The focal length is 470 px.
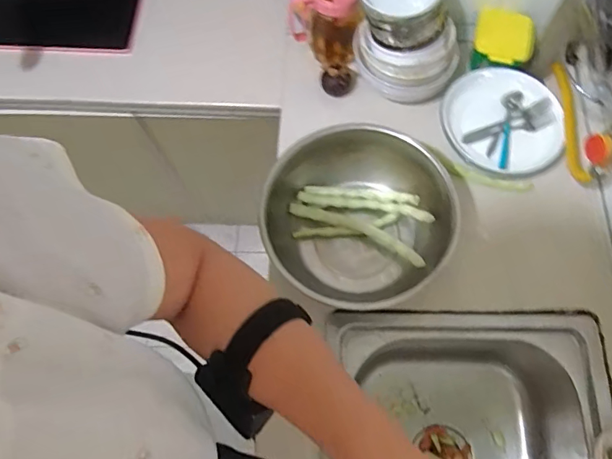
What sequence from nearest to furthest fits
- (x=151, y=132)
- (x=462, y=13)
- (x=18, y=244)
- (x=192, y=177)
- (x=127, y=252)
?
(x=18, y=244) < (x=127, y=252) < (x=462, y=13) < (x=151, y=132) < (x=192, y=177)

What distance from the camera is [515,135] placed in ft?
2.48

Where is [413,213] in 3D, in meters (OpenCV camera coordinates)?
(0.167, -0.025, 0.710)

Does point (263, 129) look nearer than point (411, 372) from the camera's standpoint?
No

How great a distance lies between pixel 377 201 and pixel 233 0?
679 millimetres

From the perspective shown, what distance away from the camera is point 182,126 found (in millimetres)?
1060

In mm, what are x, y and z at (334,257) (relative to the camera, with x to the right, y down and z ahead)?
(47, 43, 737)

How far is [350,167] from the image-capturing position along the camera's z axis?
2.445ft

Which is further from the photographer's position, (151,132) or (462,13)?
(151,132)

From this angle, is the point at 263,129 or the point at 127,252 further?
the point at 263,129

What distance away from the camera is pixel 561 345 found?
2.148ft

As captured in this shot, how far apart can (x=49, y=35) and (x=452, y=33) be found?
77.5 cm

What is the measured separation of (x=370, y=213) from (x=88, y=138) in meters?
0.66

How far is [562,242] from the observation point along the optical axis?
72.8 centimetres

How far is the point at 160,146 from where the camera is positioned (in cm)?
109.7

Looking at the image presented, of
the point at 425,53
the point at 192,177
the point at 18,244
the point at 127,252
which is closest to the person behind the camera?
the point at 18,244

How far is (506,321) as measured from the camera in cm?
66.6

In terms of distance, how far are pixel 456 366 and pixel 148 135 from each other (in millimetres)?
797

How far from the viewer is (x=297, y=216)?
0.72 metres

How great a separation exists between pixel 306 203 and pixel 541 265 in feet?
1.32

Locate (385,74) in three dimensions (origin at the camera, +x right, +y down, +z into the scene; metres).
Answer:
(0.132, -0.253, 0.749)

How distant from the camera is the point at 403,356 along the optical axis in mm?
807

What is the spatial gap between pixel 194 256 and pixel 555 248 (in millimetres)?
614
